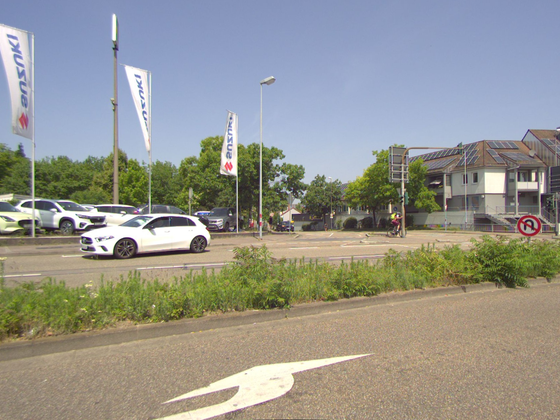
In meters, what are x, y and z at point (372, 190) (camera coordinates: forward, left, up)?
(53.32, -14.44, 2.98)

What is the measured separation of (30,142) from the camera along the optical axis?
14101mm

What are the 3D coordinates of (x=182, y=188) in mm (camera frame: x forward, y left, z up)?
(72721, 20328, 4261)

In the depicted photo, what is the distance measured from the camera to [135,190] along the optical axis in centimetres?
4047

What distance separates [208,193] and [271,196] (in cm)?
1239

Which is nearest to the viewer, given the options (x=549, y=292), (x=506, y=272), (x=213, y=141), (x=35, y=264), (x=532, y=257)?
(x=549, y=292)

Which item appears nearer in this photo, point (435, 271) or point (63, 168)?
point (435, 271)

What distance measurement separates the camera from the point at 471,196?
143 feet

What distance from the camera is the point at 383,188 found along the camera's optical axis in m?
46.8

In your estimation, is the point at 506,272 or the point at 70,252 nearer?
the point at 506,272

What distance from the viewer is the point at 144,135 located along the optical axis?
53.8ft

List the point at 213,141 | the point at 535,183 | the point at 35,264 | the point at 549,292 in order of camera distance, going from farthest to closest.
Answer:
the point at 213,141, the point at 535,183, the point at 35,264, the point at 549,292

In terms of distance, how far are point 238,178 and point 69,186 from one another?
1999 inches

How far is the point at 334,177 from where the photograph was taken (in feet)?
238

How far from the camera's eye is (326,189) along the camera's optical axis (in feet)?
231

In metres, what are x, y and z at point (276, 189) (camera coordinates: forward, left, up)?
(32.30, 0.32, 1.86)

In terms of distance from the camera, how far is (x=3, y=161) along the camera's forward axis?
65272 mm

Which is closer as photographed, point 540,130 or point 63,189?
point 540,130

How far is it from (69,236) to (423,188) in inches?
1590

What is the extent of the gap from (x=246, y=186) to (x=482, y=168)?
3062 cm

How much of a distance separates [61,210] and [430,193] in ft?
136

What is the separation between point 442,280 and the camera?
7.05 meters

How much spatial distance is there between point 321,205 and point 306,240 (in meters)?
53.7
